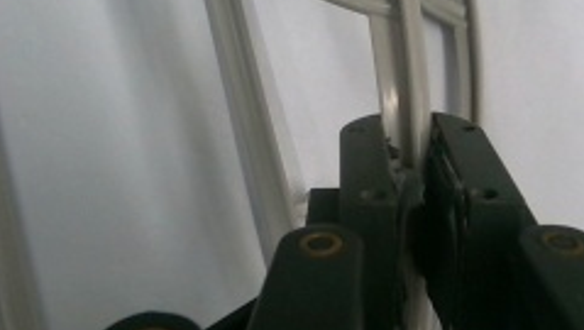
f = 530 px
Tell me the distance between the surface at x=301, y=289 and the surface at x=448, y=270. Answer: 0.028 meters
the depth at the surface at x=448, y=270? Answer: 0.079 meters
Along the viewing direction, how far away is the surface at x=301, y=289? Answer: 0.062 meters
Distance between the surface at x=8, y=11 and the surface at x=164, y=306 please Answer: 0.112 meters
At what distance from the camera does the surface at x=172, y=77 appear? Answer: 0.192 meters
